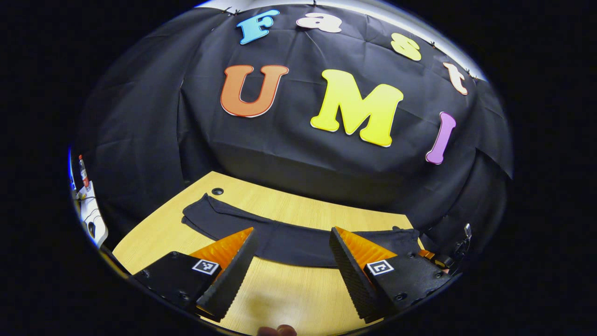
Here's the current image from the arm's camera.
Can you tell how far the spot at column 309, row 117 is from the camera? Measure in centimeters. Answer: 56.4 cm
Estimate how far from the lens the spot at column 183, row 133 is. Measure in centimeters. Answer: 65.6 cm
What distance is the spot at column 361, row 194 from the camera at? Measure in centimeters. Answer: 66.7 cm
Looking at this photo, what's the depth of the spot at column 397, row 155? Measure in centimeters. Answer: 55.8 cm
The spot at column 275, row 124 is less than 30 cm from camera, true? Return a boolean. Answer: False
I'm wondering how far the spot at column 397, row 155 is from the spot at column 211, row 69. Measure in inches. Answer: 40.8 in
